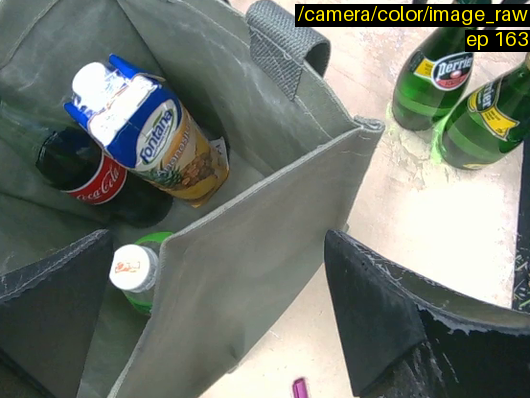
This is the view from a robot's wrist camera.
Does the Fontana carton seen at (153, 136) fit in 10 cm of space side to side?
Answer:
yes
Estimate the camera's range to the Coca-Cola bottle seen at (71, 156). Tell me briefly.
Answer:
Maybe 32 cm.
